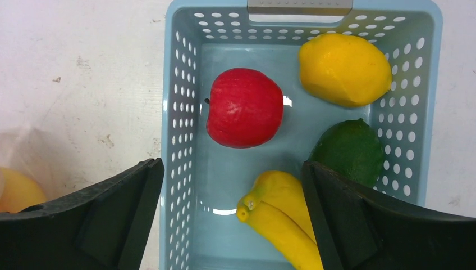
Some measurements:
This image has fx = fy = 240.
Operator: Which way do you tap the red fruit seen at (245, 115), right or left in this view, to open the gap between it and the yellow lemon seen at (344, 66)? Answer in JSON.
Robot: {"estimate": "left"}
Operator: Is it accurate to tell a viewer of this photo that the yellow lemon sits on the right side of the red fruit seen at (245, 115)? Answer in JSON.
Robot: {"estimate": "yes"}
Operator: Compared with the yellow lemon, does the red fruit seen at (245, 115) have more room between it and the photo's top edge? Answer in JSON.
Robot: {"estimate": "yes"}
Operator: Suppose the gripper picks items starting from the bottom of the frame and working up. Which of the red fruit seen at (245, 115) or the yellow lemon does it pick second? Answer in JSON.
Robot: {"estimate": "the yellow lemon"}
